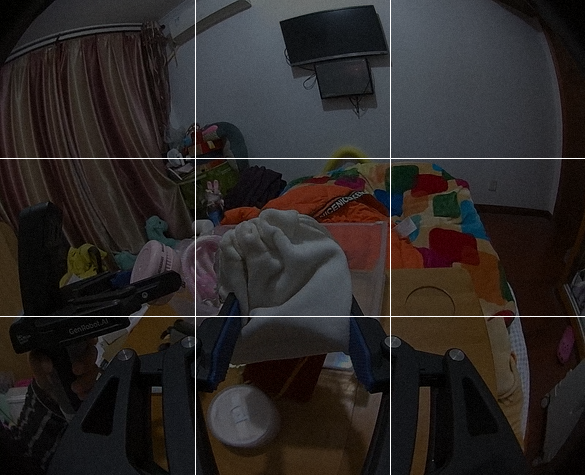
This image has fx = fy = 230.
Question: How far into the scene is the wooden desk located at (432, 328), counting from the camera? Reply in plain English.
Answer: Its depth is about 210 millimeters.

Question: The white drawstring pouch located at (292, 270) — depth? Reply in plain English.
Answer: Approximately 111 millimeters.

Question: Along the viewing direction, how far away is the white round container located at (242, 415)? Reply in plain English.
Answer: 154 millimeters or so.

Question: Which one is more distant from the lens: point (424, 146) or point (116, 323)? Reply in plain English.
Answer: Point (424, 146), I'd say.

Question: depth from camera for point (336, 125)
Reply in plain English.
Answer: 1556 millimeters from the camera.

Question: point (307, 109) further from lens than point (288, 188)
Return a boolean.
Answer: True

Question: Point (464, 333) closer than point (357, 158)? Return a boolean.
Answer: True

